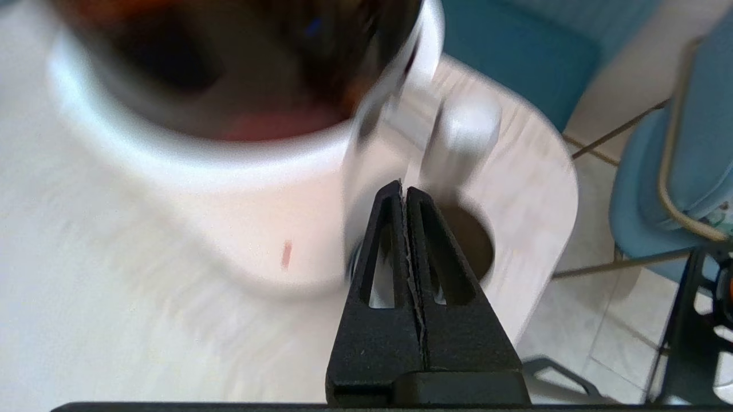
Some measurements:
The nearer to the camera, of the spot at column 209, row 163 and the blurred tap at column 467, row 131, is the blurred tap at column 467, row 131.
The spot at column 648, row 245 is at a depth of 0.800 m.
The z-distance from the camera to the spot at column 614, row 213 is 0.913 m.
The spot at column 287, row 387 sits 0.345 m from the camera.
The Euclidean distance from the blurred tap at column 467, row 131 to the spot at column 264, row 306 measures 0.299 m.
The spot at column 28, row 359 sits 0.348 m from the camera.
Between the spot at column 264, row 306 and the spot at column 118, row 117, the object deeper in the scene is the spot at column 264, row 306.
